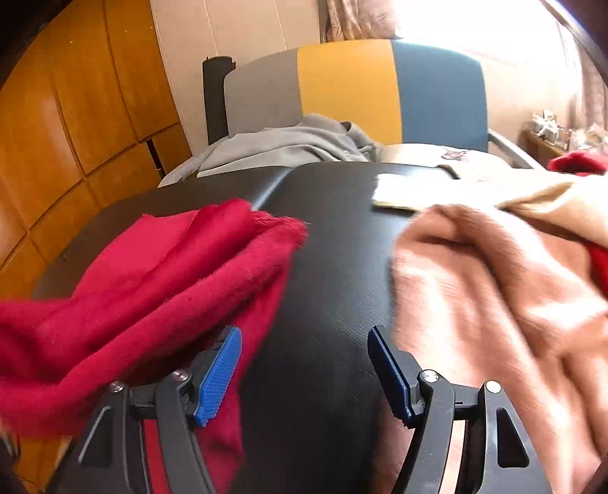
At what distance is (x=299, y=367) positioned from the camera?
6.11 inches

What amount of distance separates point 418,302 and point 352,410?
8.9cm

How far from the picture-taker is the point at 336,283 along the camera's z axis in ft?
0.667

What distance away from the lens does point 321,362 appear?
15.5 cm

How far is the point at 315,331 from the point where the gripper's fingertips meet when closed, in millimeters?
48

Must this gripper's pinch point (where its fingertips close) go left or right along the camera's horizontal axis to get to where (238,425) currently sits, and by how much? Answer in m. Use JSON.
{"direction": "left", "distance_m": 0.045}

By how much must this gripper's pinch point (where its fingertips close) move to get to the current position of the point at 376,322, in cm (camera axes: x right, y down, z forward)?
(5.5, 0.8, 4.0)

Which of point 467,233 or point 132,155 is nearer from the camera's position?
point 467,233

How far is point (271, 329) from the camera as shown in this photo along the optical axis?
7.19 inches

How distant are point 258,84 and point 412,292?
0.949 m

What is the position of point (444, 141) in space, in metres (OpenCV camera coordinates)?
(0.473, -0.412, 0.590)

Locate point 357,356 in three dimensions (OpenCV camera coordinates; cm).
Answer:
(3.8, 6.5, 15.3)

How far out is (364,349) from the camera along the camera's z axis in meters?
0.156

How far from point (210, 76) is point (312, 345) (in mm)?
1257

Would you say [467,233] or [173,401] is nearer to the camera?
[173,401]

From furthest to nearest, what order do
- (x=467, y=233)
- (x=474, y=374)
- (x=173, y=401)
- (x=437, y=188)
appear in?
1. (x=437, y=188)
2. (x=467, y=233)
3. (x=474, y=374)
4. (x=173, y=401)

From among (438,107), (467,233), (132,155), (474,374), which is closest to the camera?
(474,374)

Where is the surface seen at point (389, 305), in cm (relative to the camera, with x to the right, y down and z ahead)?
(6.9, 3.3, 17.6)

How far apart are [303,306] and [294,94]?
2.666ft

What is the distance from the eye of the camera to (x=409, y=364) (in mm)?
85

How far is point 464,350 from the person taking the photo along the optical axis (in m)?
0.121

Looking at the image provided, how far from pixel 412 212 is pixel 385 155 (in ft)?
1.501

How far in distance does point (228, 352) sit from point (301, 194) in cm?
27.2

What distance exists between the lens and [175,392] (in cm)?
6.5

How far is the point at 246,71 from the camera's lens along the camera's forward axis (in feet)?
2.276

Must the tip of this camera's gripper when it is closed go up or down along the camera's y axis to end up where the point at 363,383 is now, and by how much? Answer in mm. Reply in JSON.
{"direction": "down", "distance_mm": 43}

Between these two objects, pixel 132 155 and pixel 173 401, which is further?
pixel 132 155
